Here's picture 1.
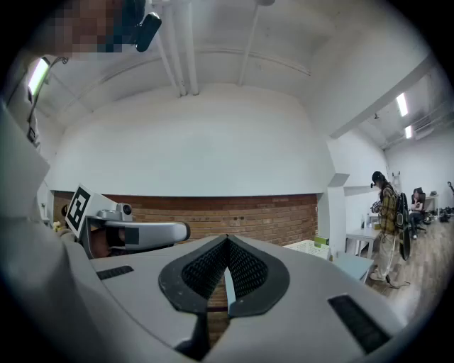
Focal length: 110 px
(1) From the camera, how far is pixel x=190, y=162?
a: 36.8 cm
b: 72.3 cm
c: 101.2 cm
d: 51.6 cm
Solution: c
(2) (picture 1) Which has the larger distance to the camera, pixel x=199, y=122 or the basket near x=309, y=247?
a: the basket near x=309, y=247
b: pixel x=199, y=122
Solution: b
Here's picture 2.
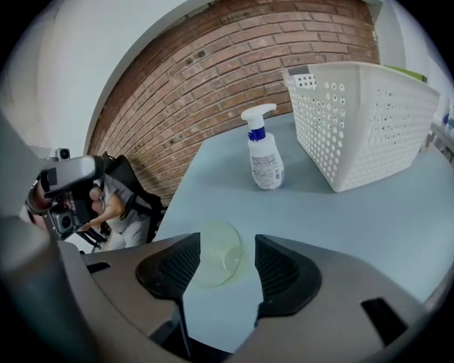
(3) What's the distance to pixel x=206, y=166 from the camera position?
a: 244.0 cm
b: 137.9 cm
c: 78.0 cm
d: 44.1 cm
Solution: d
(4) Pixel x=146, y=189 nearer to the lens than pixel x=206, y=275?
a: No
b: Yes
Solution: a
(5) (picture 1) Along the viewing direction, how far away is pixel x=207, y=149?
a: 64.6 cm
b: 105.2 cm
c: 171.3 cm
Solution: b
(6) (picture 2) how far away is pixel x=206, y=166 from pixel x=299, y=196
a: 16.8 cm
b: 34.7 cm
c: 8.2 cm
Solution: b
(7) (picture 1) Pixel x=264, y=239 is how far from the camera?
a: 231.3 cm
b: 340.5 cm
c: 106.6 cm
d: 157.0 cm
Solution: c
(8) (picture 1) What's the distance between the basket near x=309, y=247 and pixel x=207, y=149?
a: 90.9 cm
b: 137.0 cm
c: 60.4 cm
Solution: b
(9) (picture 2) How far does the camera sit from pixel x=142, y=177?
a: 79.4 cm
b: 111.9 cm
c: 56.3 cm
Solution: b
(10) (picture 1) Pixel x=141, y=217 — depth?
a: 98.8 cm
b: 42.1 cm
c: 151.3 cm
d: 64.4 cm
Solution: a
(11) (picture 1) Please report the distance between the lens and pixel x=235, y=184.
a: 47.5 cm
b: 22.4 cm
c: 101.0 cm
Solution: c
